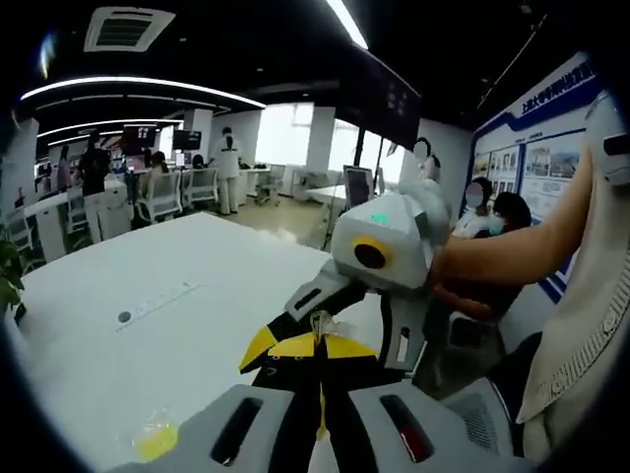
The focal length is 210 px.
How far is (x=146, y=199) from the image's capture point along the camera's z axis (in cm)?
188.0

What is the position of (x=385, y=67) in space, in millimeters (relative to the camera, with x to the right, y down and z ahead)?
(290, -737, 653)

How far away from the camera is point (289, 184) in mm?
4932

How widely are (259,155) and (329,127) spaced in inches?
82.64

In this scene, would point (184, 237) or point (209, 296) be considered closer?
point (209, 296)

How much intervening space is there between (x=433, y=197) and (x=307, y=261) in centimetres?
63.4

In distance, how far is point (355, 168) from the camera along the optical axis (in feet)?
2.988

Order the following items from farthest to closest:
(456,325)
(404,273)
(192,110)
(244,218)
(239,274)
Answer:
(192,110)
(244,218)
(456,325)
(239,274)
(404,273)

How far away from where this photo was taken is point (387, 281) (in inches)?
5.88

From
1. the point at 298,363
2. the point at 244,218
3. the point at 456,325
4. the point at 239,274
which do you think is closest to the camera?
the point at 298,363

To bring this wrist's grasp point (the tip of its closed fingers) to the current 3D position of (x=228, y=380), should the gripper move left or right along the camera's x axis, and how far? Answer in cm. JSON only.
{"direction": "left", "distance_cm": 15.3}

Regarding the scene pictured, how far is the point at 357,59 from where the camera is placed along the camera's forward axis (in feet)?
1.852

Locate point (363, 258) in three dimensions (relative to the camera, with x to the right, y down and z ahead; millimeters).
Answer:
(30, 15, 137)

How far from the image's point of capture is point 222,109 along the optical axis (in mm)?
5208

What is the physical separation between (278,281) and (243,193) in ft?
13.263

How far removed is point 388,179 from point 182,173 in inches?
158.35

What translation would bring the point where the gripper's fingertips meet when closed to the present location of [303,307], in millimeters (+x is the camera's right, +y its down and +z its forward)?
(-10, 9, 42)

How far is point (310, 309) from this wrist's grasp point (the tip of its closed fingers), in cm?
4.0

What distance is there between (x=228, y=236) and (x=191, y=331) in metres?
0.540

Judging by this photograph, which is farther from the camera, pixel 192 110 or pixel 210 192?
pixel 192 110

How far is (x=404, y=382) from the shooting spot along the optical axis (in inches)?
2.09

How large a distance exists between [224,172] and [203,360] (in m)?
3.491

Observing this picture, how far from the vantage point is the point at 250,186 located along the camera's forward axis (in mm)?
4587

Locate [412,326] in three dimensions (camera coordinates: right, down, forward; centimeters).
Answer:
(7.1, 6.8, 13.6)

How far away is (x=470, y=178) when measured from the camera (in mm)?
3309

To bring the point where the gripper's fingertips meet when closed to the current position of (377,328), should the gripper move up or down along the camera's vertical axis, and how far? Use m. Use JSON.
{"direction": "down", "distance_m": 0.172}

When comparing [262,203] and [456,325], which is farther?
[262,203]
